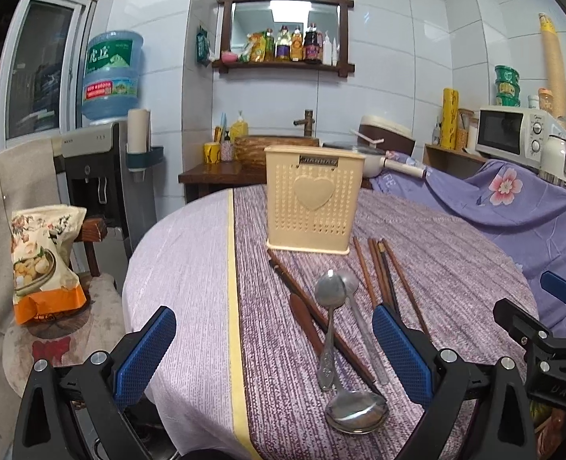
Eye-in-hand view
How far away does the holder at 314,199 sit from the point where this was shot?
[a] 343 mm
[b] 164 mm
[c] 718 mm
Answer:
[a] 343 mm
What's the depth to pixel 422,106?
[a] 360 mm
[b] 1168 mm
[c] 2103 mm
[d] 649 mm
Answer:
[b] 1168 mm
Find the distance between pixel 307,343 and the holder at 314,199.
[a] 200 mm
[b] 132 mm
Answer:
[a] 200 mm
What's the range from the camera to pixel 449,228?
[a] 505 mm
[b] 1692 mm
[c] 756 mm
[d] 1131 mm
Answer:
[a] 505 mm
